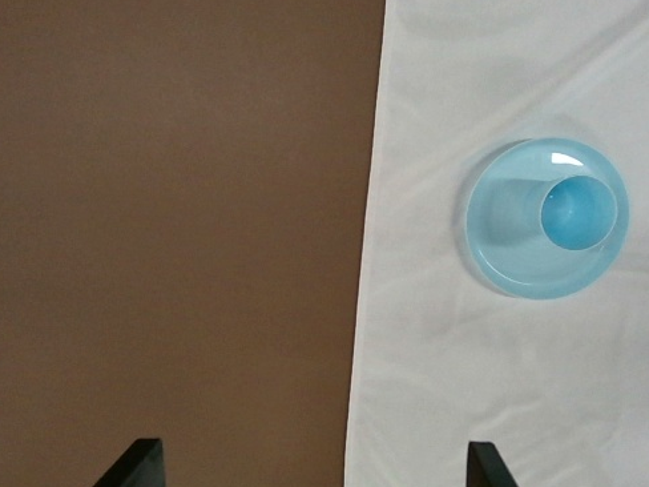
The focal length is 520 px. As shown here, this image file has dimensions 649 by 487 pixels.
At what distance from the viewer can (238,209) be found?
0.613m

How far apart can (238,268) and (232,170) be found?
115 mm

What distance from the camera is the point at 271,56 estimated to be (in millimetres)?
583

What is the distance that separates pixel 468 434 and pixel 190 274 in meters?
0.402

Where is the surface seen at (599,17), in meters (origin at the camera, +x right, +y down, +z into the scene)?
(0.293, -0.241, 0.549)

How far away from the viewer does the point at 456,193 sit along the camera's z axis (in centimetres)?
59.0

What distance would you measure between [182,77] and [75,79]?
0.123 meters

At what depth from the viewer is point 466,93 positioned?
0.573 meters

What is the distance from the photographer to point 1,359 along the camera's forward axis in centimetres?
66.8

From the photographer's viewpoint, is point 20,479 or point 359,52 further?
point 20,479

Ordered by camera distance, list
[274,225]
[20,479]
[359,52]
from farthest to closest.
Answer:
[20,479]
[274,225]
[359,52]

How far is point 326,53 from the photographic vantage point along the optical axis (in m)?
0.578

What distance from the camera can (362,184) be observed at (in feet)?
1.960

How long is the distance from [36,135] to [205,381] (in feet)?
1.157

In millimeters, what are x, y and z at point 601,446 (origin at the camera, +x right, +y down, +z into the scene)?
(355, 259, 625)

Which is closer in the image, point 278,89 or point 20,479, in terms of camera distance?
point 278,89

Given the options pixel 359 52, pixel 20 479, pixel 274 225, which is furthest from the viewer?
pixel 20 479

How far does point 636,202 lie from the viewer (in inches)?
22.70

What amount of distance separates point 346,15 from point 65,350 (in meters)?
0.528

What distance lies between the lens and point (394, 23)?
0.567 meters

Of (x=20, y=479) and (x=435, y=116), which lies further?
(x=20, y=479)

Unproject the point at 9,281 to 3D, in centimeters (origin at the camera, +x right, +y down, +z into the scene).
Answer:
(-38.9, 4.8, 64.9)

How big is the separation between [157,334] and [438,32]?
483 millimetres
